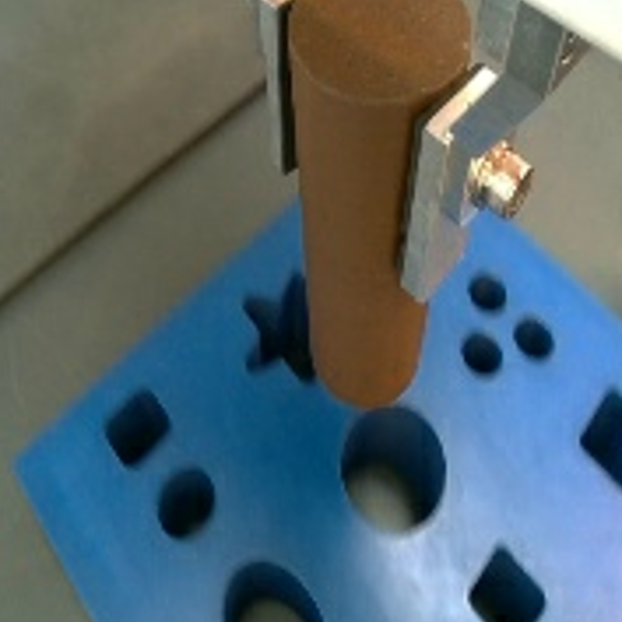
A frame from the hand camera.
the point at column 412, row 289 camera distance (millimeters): 139
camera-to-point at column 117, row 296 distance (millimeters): 314
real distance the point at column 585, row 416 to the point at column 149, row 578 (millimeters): 184
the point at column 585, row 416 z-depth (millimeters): 233
